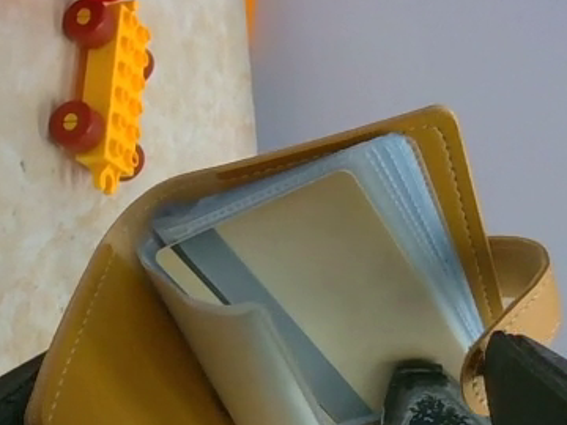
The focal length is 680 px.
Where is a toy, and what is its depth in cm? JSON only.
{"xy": [95, 120], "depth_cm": 37.1}
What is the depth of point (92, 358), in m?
0.124
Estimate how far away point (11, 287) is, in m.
0.342
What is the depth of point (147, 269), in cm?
15.0
